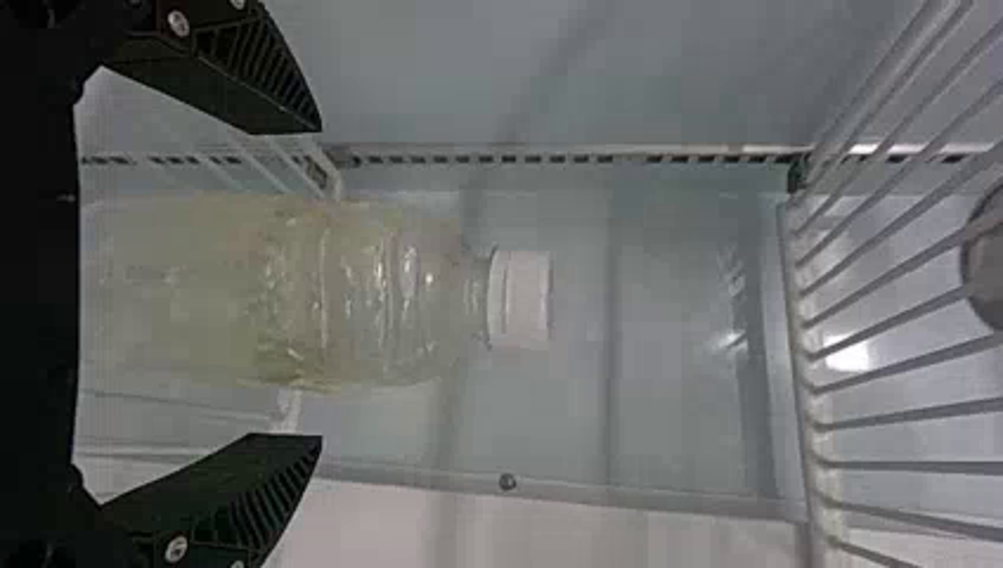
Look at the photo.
If a divider were set up midway between the white cap at x=521, y=266 and the bottle at x=251, y=289, which compartment would the white cap at x=521, y=266 end up in, from the camera's view: left or right? Right
If a bug swapped left and right in a detector, which object would it wrongly call the left one, the bottle at x=251, y=289 or the white cap at x=521, y=266? The white cap
